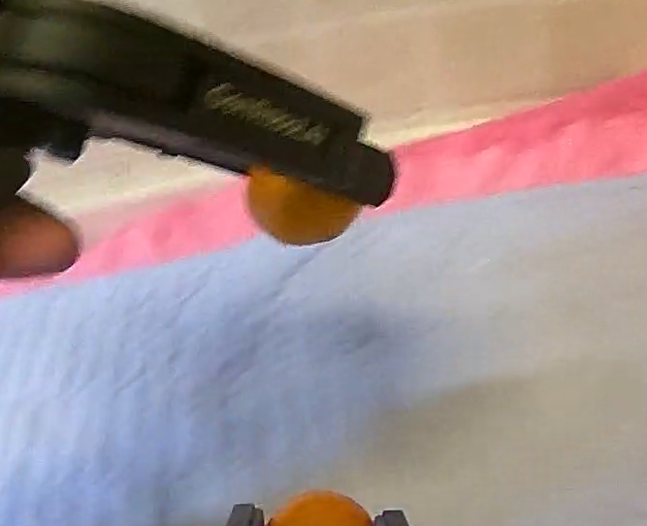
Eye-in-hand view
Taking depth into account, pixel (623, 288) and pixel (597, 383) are 69 millimeters apart.
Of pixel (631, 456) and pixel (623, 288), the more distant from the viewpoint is pixel (623, 288).
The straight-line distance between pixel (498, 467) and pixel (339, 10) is 294 millimeters.
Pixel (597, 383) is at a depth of 321 millimeters.
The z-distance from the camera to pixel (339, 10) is 443 millimeters.
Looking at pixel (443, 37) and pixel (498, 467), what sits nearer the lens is pixel (498, 467).
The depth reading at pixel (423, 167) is 471 millimeters.
